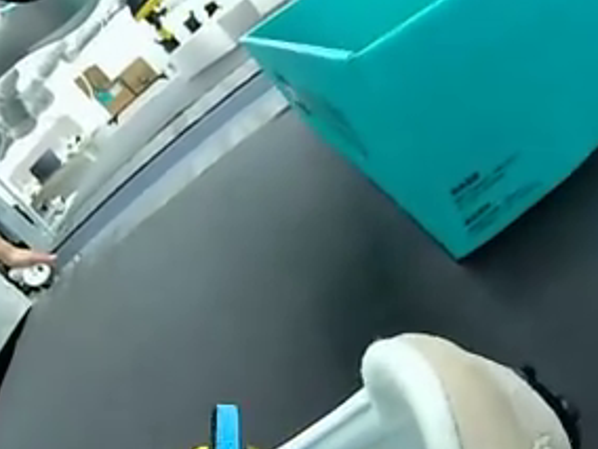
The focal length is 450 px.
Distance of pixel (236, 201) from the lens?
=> around 52.9 cm
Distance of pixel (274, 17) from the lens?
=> around 50.6 cm
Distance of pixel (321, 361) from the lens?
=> around 26.6 cm
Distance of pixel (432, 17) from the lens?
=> around 18.6 cm
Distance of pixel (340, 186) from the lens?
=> around 40.9 cm
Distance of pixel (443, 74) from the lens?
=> around 20.1 cm
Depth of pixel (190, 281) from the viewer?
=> around 44.9 cm
